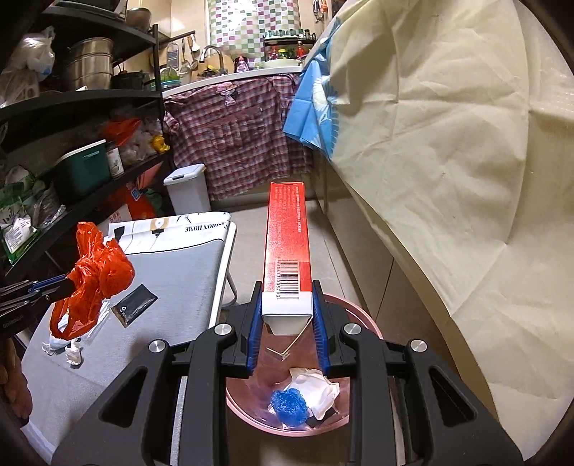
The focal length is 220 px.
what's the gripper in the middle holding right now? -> a long red and white box
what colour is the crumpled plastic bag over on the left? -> orange-red
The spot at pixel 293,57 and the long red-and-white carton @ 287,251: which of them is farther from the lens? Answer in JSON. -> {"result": "spot at pixel 293,57"}
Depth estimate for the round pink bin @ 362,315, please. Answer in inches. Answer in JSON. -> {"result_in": 12.8}
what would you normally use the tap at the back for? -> running water for washing
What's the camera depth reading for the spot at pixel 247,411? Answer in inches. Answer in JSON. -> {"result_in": 9.2}
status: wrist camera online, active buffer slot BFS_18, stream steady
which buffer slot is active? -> the active buffer slot is BFS_18.
